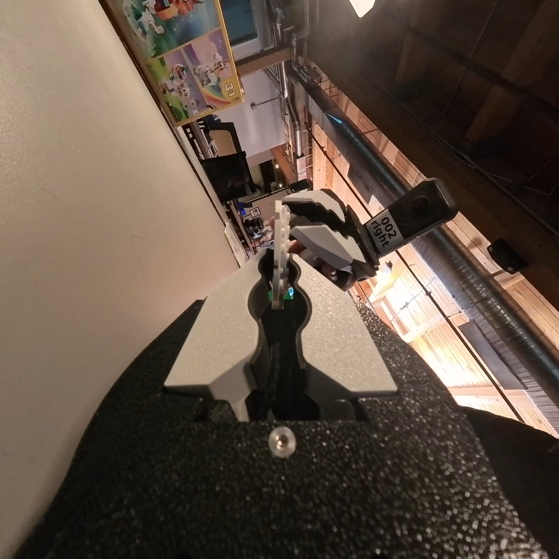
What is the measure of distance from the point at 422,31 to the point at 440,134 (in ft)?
3.408

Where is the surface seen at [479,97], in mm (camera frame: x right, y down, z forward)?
(2016, -1831, 2362)

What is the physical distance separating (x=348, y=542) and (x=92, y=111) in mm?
234

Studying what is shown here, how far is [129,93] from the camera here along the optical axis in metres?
0.252

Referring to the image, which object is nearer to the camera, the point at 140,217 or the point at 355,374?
the point at 355,374

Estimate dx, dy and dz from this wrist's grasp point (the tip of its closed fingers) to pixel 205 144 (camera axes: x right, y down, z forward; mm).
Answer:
(-769, -1383, 2272)

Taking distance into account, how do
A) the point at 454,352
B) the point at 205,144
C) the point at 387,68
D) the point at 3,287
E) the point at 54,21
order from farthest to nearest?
the point at 454,352
the point at 387,68
the point at 205,144
the point at 54,21
the point at 3,287

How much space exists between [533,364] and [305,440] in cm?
298.4

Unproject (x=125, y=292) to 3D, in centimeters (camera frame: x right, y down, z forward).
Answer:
(-7.6, 0.7, 11.6)

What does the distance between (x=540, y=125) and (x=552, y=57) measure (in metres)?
0.466

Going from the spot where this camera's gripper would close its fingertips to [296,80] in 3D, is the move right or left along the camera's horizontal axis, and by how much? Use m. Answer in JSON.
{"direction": "right", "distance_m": 0.316}

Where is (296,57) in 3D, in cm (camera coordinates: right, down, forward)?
(29.4, -383.1, 405.3)

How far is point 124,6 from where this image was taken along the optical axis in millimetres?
303

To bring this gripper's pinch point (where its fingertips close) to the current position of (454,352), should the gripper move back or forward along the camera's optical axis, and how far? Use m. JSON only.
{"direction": "forward", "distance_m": 3.875}

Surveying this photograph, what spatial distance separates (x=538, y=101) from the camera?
5.397 feet

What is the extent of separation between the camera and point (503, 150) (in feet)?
7.696

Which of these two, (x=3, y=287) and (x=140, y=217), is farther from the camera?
(x=140, y=217)

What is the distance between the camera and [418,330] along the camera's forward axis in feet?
14.620

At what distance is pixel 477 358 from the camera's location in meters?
2.951

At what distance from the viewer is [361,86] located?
3260mm

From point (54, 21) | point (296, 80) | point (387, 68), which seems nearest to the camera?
point (54, 21)

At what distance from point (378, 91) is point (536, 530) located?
4.167 m

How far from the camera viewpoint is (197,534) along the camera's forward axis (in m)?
0.038

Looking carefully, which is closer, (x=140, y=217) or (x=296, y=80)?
(x=140, y=217)

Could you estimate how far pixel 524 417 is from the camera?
2962 millimetres

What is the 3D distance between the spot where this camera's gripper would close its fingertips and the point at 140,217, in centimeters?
10.2

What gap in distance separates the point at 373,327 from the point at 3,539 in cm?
10.3
